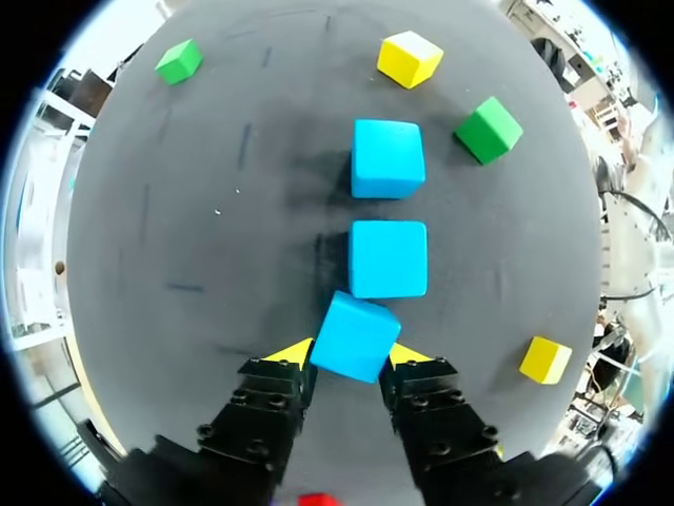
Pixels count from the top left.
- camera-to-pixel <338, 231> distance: 11.4 centimetres
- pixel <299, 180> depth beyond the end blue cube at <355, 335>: 2.7 centimetres
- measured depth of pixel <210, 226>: 11.0 centimetres
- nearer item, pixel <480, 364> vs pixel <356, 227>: Pixel <356, 227>
